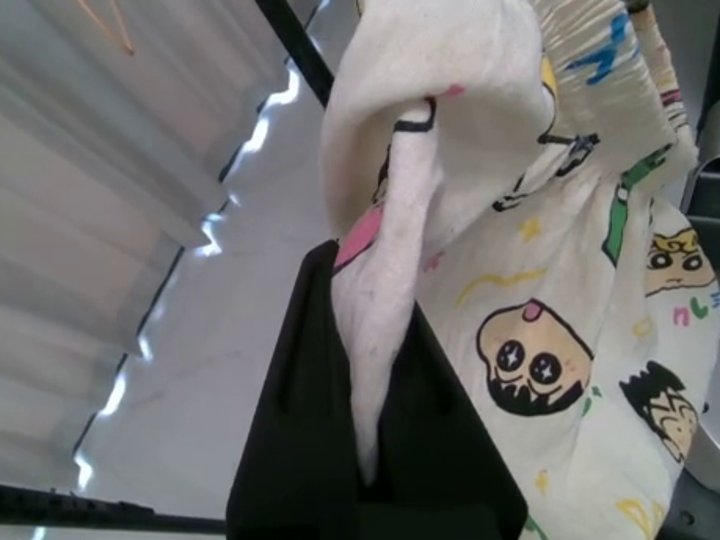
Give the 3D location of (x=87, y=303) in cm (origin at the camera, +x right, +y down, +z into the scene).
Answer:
(-78.2, 9.7, 137.7)

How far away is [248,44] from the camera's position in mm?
1644

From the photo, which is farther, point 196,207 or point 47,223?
point 196,207

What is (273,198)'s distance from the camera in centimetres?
155.0

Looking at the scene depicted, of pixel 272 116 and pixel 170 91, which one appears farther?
pixel 272 116

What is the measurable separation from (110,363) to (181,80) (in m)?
0.875

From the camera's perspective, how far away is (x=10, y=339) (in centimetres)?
120.7

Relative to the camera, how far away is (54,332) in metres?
1.287

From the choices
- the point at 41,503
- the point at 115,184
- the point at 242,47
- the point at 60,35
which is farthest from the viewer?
the point at 242,47

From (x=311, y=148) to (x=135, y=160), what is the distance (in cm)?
52.8

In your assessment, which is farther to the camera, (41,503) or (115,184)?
(115,184)

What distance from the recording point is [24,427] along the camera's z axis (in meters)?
1.274

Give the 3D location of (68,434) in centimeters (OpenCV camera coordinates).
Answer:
(-84.2, 47.5, 137.5)

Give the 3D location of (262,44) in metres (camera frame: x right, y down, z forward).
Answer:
(-0.329, -0.761, 1.689)

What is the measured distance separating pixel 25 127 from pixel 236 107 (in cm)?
68.1

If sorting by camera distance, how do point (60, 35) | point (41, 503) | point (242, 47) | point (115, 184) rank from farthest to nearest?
1. point (242, 47)
2. point (115, 184)
3. point (60, 35)
4. point (41, 503)

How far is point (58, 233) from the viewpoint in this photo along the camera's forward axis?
4.196 ft

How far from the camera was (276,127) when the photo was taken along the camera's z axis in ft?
5.560

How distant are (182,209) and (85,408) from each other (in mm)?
663

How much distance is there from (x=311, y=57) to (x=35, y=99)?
797 millimetres

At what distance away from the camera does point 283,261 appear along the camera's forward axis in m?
1.423

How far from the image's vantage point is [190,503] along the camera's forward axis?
46.75 inches

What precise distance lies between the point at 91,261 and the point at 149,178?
29.1 centimetres
